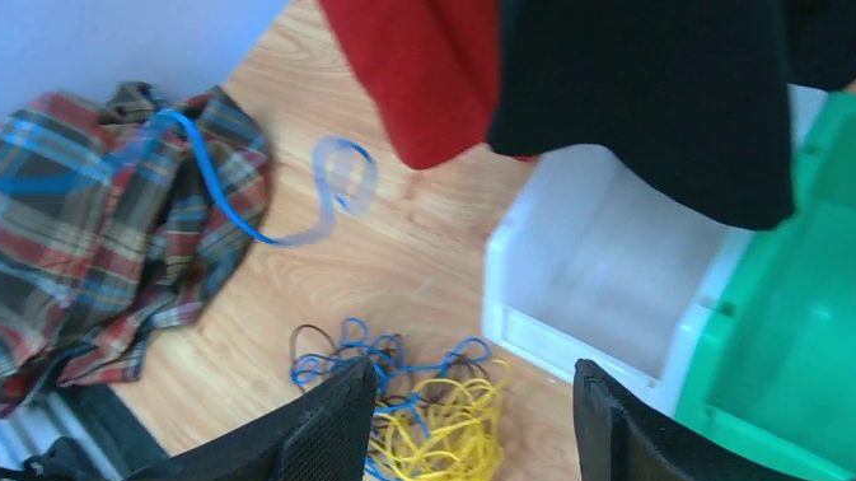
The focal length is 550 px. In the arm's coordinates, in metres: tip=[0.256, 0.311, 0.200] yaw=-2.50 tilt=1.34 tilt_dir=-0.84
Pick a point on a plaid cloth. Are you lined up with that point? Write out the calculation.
Plaid cloth: at (99, 261)
Spot straight below the gripper: (599, 475)
Gap right in the image ≈ -0.376 m
Gap up in the image ≈ 0.171 m
Image right, in the arm's axes = (cos(yaw), sin(yaw)) = (cos(-2.50), sin(-2.50)) = (-0.801, -0.598)
Image up, in the arm's axes = (-sin(yaw), cos(yaw)) = (0.598, -0.801)
Move = gap right × image right + gap up × image up = -0.376 × (-0.801, -0.598) + 0.171 × (0.598, -0.801) = (0.403, 0.088) m
Goal = tip + move = (0.256, 0.311) + (0.403, 0.088) = (0.659, 0.399) m
Length of the move = √(0.403² + 0.088²) = 0.412 m
Lined up (within 0.02 m)? 0.412 ≥ 0.02, so no
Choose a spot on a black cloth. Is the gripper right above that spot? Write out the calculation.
Black cloth: at (646, 76)
Spot straight below the gripper: (599, 475)
Gap right in the image ≈ 0.055 m
Gap up in the image ≈ 0.086 m
Image right, in the arm's axes = (cos(yaw), sin(yaw)) = (cos(-2.50), sin(-2.50)) = (-0.801, -0.598)
Image up, in the arm's axes = (-sin(yaw), cos(yaw)) = (0.598, -0.801)
Move = gap right × image right + gap up × image up = 0.055 × (-0.801, -0.598) + 0.086 × (0.598, -0.801) = (0.007, -0.102) m
Goal = tip + move = (0.256, 0.311) + (0.007, -0.102) = (0.263, 0.209) m
Length of the move = √(0.007² + (-0.102)²) = 0.102 m
Lined up (within 0.02 m)? 0.102 ≥ 0.02, so no
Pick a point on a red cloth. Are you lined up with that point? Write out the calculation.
Red cloth: at (417, 43)
Spot straight below the gripper: (599, 475)
Gap right in the image ≈ -0.028 m
Gap up in the image ≈ 0.140 m
Image right, in the arm's axes = (cos(yaw), sin(yaw)) = (cos(-2.50), sin(-2.50)) = (-0.801, -0.598)
Image up, in the arm's axes = (-sin(yaw), cos(yaw)) = (0.598, -0.801)
Move = gap right × image right + gap up × image up = -0.028 × (-0.801, -0.598) + 0.140 × (0.598, -0.801) = (0.106, -0.095) m
Goal = tip + move = (0.256, 0.311) + (0.106, -0.095) = (0.362, 0.216) m
Length of the move = √(0.106² + (-0.095)²) = 0.142 m
Lined up (within 0.02 m)? 0.142 ≥ 0.02, so no
